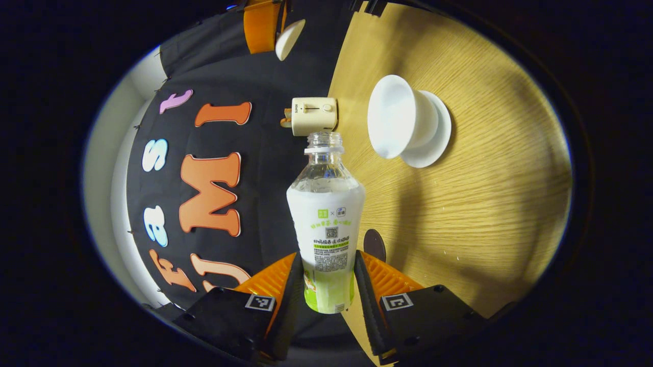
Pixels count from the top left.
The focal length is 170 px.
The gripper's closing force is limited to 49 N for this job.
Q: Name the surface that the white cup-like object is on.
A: A light wood-grain surface.
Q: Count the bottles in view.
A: There is one bottle.
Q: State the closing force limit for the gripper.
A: The closing force limit is 49 N.
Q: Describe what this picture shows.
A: A gripper with orange and black fingers holds a clear-necked plastic bottle with a white and green label, near a white cup-like object on a wooden surface and colorful letters on a black background.
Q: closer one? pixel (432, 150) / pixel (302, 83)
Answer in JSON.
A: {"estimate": "pixel (432, 150)"}
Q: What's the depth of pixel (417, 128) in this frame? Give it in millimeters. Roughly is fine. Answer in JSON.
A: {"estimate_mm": 91}
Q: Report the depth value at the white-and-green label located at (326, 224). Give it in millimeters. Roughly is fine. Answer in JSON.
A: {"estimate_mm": 96}
